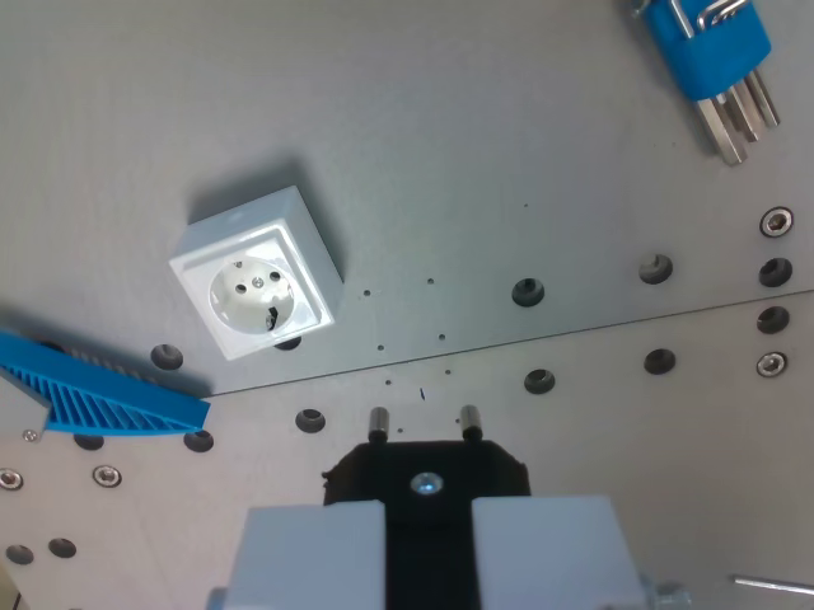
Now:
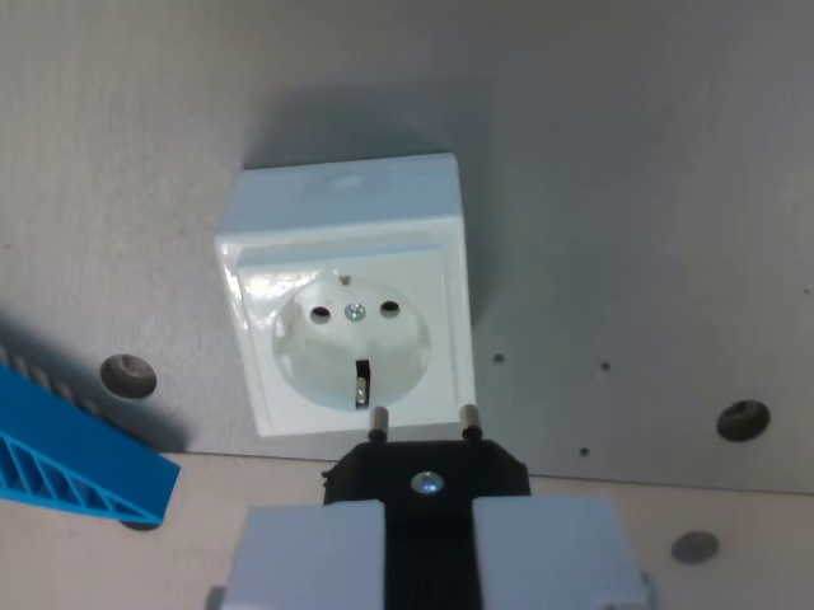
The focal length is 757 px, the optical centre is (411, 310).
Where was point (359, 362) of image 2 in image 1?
[270, 309]
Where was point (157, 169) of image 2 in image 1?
[145, 236]
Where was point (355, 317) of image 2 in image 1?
[259, 285]
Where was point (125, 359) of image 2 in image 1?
[163, 348]
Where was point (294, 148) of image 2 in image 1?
[210, 205]
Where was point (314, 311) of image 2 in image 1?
[237, 288]
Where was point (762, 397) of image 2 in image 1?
[532, 274]
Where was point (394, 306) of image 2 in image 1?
[277, 274]
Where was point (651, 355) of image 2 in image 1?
[453, 267]
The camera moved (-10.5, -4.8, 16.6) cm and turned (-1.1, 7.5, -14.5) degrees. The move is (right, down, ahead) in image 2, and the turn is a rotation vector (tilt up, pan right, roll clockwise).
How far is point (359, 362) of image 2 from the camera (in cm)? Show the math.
In image 1: (270, 309)
Lens distortion: small
Without the rotation = (270, 309) rotated by (1.1, -7.5, 14.5) degrees = (172, 245)
Parallax in x = 172 - 359 = -187 px
Pixels from centre = 172 - 411 = -239 px
Depth = (focal length · move right - pixels from centre · move ahead) / parallax = (757 · (-10.5) - (-239) · 16.6) / (-187) = (-7948.5 - (-3967.4)) / (-187) = -3981.1 / (-187) = 21.3 cm
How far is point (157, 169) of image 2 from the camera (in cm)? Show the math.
In image 1: (145, 236)
Lens distortion: small
Without the rotation = (145, 236) rotated by (1.1, -7.5, 14.5) degrees = (59, 136)
Parallax in x = 59 - 157 = -98 px
Pixels from centre = 59 - 411 = -352 px
Depth = (focal length · move right - pixels from centre · move ahead) / parallax = (757 · (-10.5) - (-352) · 16.6) / (-98) = (-7948.5 - (-5843.2)) / (-98) = -2105.3 / (-98) = 21.5 cm
